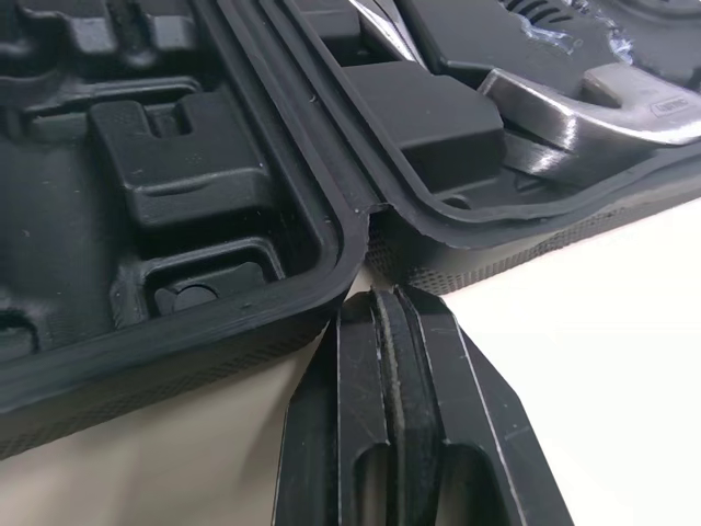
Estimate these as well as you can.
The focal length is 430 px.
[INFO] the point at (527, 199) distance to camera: 114 mm
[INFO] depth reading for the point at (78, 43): 112 mm
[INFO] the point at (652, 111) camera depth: 119 mm
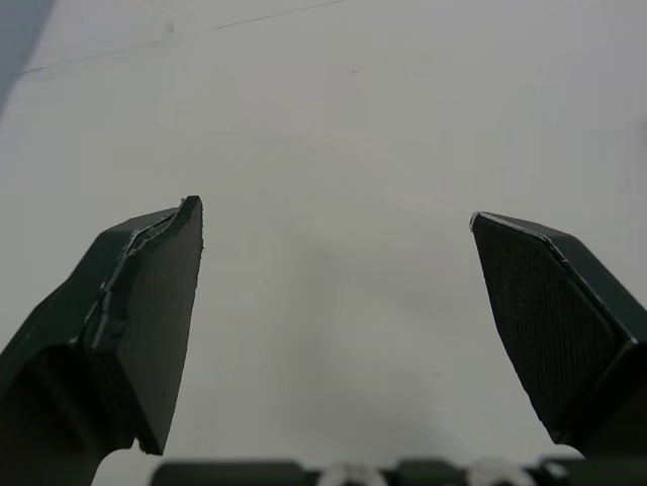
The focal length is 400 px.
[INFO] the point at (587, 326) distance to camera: 61 mm
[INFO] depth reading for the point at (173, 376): 74 mm
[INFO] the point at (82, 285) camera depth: 60 mm
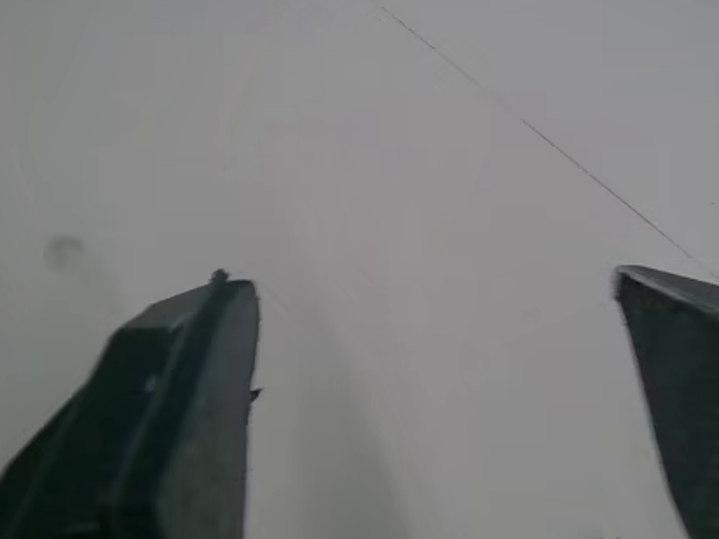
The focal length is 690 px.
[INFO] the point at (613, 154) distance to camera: 244 mm
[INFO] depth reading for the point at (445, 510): 143 mm
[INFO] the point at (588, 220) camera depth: 217 mm
